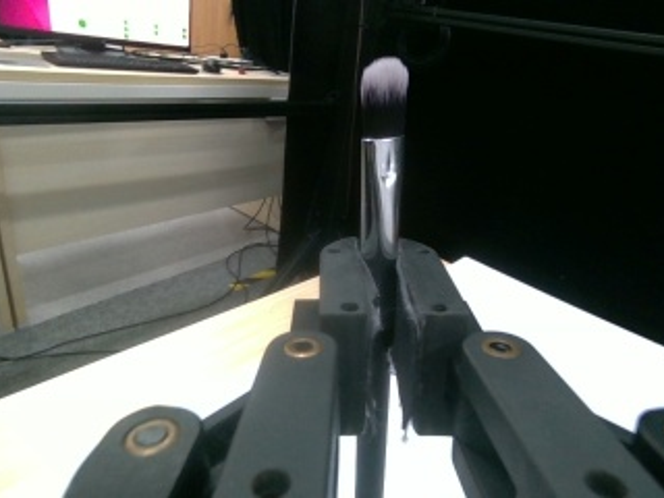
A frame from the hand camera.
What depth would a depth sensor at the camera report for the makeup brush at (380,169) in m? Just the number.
0.09
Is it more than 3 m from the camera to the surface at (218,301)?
No.
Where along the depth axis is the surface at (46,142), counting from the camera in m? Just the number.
1.19
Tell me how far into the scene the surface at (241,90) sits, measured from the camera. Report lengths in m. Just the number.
1.53
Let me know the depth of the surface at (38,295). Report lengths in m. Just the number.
1.45
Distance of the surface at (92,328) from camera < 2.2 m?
Yes.
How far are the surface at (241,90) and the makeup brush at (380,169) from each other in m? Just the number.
1.57
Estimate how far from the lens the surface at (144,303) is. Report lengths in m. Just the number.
1.59
